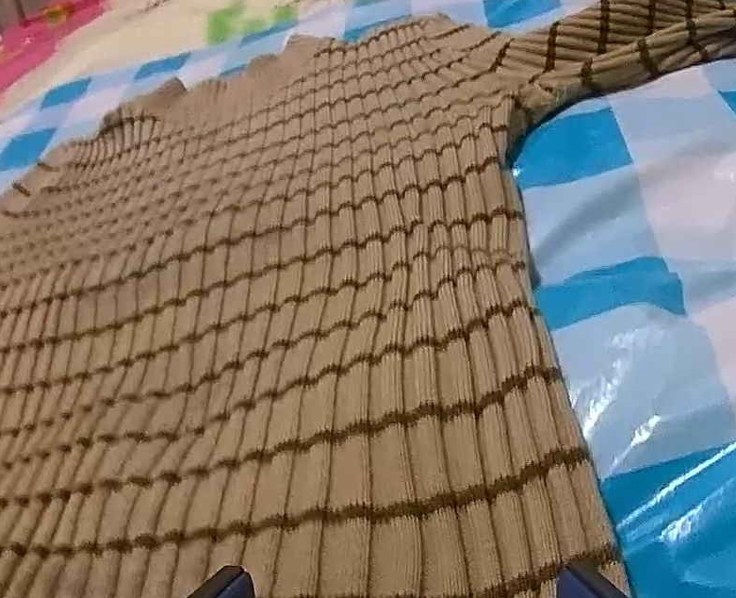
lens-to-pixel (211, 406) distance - 0.255 m
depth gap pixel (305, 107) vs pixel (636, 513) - 0.278 m
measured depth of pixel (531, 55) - 0.374 m
